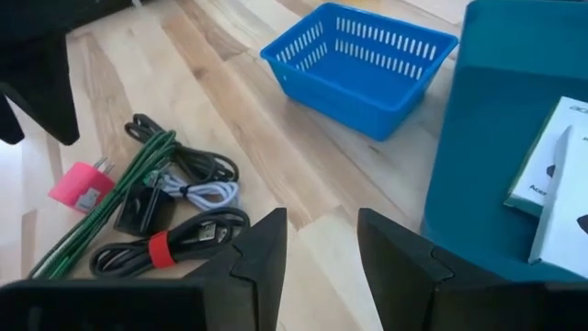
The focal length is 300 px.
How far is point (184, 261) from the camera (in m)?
0.24
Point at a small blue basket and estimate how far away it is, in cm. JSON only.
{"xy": [356, 60], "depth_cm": 35.1}
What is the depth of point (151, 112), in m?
0.36
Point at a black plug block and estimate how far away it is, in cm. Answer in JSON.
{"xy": [148, 208], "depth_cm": 24.2}
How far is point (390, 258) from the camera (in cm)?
7.8
